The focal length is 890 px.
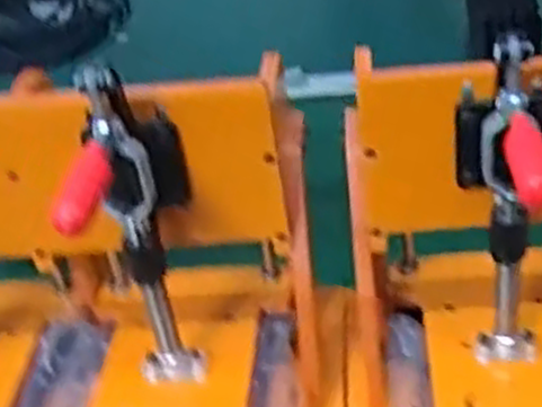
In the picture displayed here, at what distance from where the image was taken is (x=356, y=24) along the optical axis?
213.1cm

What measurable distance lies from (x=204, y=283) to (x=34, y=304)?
5.35 inches

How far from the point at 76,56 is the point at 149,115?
0.770m

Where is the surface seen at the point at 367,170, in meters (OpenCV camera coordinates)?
(0.061, -0.020, 0.554)

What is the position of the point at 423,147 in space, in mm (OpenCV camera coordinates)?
(95, -35, 555)

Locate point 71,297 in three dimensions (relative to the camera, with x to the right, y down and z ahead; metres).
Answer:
(-0.148, 0.071, 0.687)

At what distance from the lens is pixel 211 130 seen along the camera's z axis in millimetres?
549

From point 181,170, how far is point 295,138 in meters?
0.084

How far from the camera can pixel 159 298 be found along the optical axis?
0.576 meters

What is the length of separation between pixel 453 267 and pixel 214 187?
203 millimetres

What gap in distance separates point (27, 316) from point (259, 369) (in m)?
0.176

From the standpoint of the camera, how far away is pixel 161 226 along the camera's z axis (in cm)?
58.2

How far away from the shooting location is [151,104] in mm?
534

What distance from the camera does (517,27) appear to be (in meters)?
1.003

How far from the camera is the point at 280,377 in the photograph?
0.632 meters

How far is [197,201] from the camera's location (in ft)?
1.885

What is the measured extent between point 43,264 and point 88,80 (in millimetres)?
175

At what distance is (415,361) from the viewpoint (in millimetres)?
609
